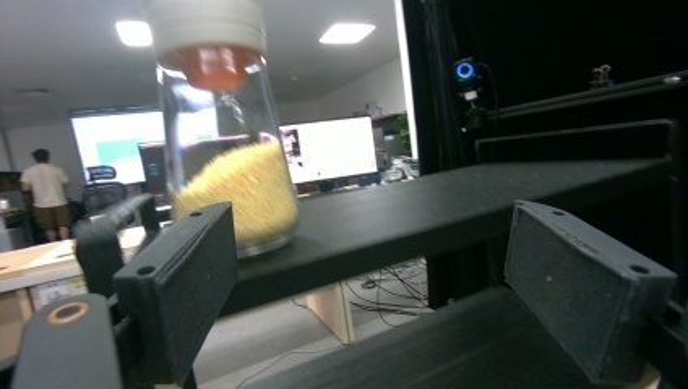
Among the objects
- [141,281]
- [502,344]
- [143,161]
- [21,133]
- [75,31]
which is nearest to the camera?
[141,281]

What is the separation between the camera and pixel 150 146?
163.6 cm

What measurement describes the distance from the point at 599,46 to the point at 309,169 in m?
1.250

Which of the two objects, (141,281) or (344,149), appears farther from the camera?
(344,149)

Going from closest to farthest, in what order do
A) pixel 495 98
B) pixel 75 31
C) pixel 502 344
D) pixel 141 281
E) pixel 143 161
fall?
pixel 141 281
pixel 502 344
pixel 495 98
pixel 143 161
pixel 75 31

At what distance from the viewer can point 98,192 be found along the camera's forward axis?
3.413m

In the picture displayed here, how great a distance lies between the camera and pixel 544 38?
1010 mm

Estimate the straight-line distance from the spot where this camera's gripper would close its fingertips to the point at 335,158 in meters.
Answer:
1.762

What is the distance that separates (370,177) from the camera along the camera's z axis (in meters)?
1.942

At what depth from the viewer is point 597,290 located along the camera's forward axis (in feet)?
0.234

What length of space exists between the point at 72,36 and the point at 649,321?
15.745 feet

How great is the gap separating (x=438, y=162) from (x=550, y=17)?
54.0 centimetres

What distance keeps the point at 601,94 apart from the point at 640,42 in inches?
5.10

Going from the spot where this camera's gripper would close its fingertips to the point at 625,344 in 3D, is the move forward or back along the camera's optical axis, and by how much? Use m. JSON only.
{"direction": "back", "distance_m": 0.046}

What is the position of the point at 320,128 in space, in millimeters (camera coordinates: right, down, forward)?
(-124, -349, 1855)

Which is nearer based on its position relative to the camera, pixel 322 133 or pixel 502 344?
pixel 502 344

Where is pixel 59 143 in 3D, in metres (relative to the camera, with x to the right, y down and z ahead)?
(-4.437, -0.808, 5.446)

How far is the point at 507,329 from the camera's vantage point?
12.75 inches

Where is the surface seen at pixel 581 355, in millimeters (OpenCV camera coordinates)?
(52, 35, 76)

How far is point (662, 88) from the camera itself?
0.765 meters

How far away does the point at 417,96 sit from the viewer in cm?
125.5

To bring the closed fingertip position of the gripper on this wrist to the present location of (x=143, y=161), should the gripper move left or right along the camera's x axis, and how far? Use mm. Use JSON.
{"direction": "left", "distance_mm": 934}

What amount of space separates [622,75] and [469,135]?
45.5cm

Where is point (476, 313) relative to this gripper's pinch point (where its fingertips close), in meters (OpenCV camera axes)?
(0.126, 0.114, 0.246)

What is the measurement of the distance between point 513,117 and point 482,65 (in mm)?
205

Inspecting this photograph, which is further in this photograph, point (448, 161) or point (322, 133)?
point (322, 133)

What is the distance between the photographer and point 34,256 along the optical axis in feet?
4.505
